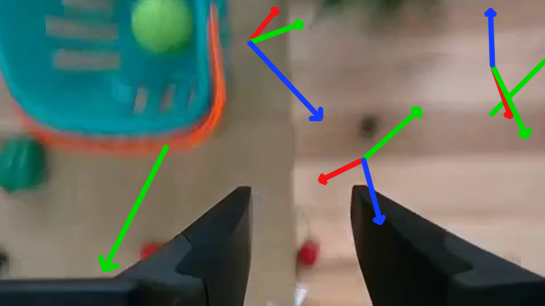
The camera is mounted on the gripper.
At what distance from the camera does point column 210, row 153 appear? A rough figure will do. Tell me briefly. The depth is 35 centimeters.
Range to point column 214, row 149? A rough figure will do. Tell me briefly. It's roughly 35 centimeters from the lens.
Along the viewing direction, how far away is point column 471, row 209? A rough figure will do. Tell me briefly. The depth is 32 centimeters.
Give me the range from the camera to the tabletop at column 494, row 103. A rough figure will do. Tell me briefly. I'd say 30 centimeters.
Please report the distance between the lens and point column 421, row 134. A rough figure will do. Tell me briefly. About 31 centimeters from the camera.
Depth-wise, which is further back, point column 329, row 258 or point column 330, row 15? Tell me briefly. Farther: point column 329, row 258
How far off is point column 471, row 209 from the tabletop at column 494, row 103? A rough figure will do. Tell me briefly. It's about 9 centimeters.
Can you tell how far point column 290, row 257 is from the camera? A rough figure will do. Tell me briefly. Roughly 35 centimeters.
